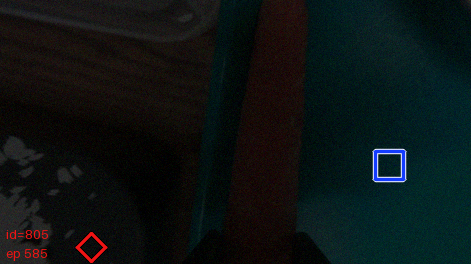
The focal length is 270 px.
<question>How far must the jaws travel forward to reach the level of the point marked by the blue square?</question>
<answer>about 0.8 inches</answer>
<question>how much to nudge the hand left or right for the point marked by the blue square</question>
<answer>right by 2.0 inches</answer>
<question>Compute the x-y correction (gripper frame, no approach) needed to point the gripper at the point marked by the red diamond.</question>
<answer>left by 3.3 inches and down by 1.3 inches</answer>
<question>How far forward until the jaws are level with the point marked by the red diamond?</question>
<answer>about 1.2 inches</answer>
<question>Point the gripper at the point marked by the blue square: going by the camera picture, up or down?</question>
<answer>up</answer>
